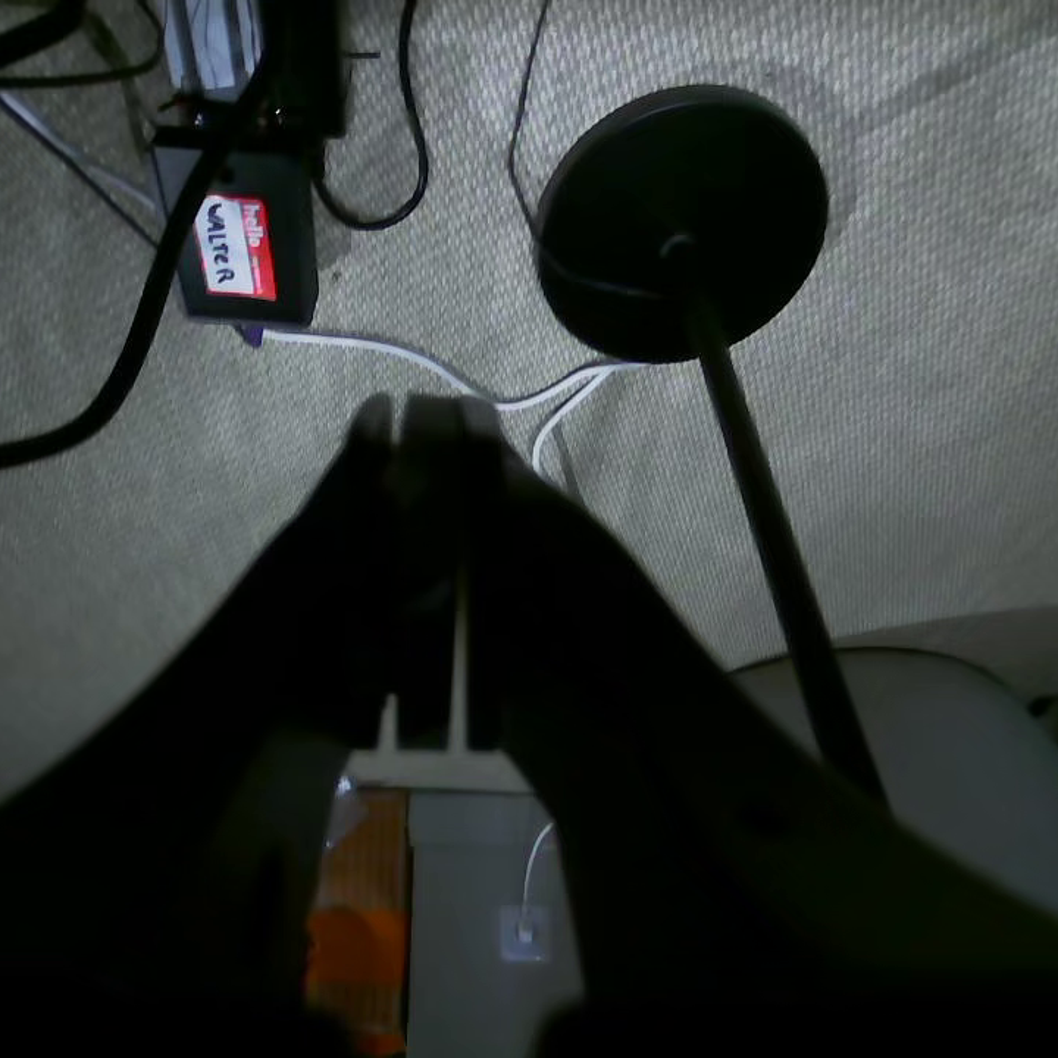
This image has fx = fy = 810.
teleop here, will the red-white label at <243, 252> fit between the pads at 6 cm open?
Yes
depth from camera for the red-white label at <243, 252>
517 mm
